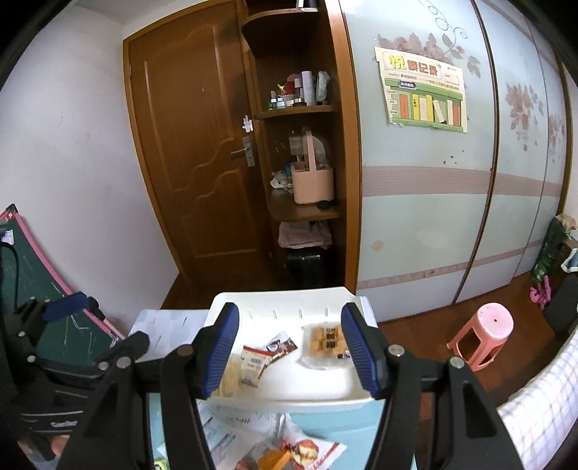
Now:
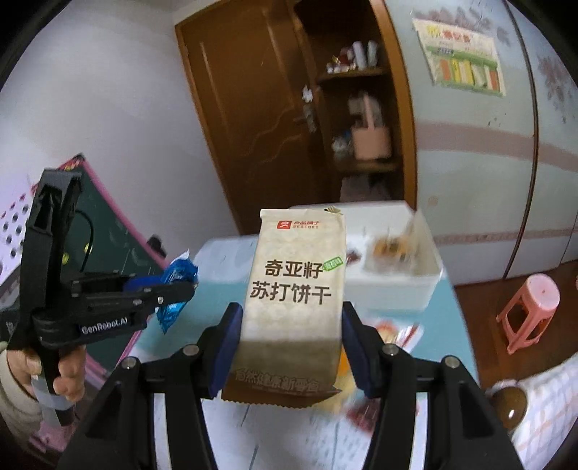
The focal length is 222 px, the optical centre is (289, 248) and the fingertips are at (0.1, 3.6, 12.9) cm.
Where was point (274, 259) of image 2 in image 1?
out of view
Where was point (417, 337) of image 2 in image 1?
[336, 455]
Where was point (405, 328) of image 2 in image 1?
[325, 447]
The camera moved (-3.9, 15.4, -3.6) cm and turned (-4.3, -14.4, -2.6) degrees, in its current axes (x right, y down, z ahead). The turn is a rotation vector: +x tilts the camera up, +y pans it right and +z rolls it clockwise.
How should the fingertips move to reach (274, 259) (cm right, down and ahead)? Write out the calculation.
Match in image 1: out of view, so can't triangulate
Depth ≈ 12.6 cm
Right of the camera = (x - centre x) · depth / focal length = (274 - 289) · 12.6 / 222 = -0.9 cm
Down from the camera = (y - centre y) · depth / focal length = (259 - 248) · 12.6 / 222 = 0.6 cm
Offset = (right, down, depth) - fingertips = (-0.9, 0.6, 12.6) - (0.1, 3.6, 12.9) = (-1.0, -3.0, -0.3) cm
Would the fingertips close on that exact spot? no
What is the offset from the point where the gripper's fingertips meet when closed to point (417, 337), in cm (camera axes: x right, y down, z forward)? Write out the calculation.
Match in image 1: (336, 455)
Lens distortion: too large to triangulate
Depth ≈ 23.2 cm
Right of the camera ≈ 16.4 cm
Down from the camera ≈ 11.4 cm
Offset = (right, down, depth) - fingertips = (16.4, 11.4, 23.2) - (0.1, 3.6, 12.9) = (16.3, 7.8, 10.3) cm
Would the fingertips close on that exact spot? no
